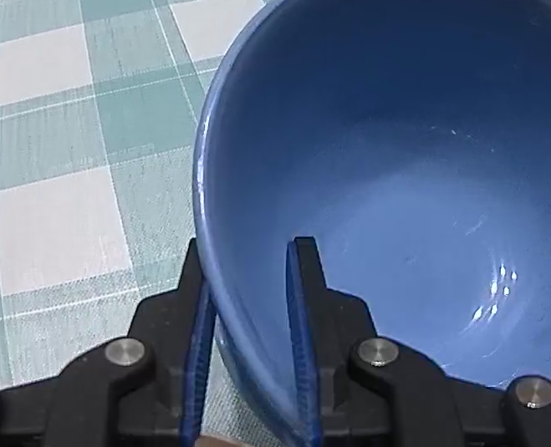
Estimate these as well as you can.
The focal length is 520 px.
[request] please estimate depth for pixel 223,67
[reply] 4.9 in.
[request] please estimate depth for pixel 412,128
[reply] 7.7 in.
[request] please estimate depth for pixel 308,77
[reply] 6.4 in.
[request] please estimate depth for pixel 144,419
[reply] 2.9 in.
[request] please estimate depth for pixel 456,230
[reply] 7.8 in.
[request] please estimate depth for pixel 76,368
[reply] 3.1 in.
